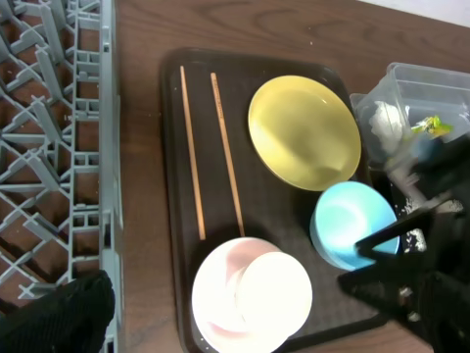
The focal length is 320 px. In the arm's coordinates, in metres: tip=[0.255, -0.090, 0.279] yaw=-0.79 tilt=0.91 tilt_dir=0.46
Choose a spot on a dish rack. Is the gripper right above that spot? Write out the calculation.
Dish rack: at (24, 175)
Going straight down, the gripper lands at: (160, 300)
Offset right in the picture ≈ -0.150 m
Offset up in the picture ≈ 0.117 m
Picture right, in the arm's axes = (cos(yaw), sin(yaw)) = (cos(-0.79), sin(-0.79)) = (0.704, -0.710)
Picture up, in the arm's axes = (-sin(yaw), cos(yaw)) = (0.710, 0.704)
Move = offset right × picture right + offset up × picture up = -0.150 × (0.704, -0.710) + 0.117 × (0.710, 0.704) = (-0.023, 0.189) m
Goal = tip + move = (0.255, -0.090) + (-0.023, 0.189) = (0.232, 0.099) m
Distance to move = √((-0.023)² + 0.189²) = 0.190 m
Lined up (within 0.02 m)? 0.190 ≥ 0.02, so no
